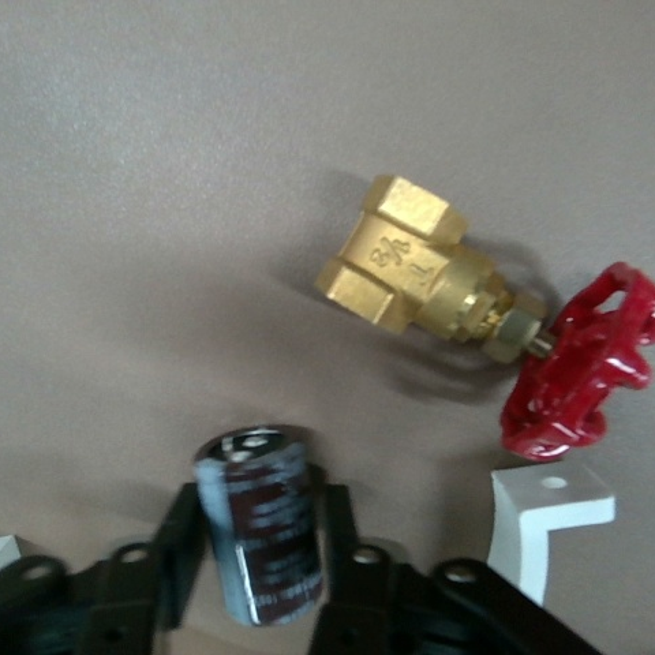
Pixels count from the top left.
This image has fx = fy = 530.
(1) The dark cylindrical electrolytic capacitor at 259,541 width? Give it in cm.
Solution: 3.0 cm.
(2) Give me the longest visible dimension of the dark cylindrical electrolytic capacitor at 259,541. Give it in cm.
Solution: 5.2 cm.
(3) how far apart the dark cylindrical electrolytic capacitor at 259,541 and the brass red-handled valve at 496,336
Give it in cm.
Solution: 7.8 cm.
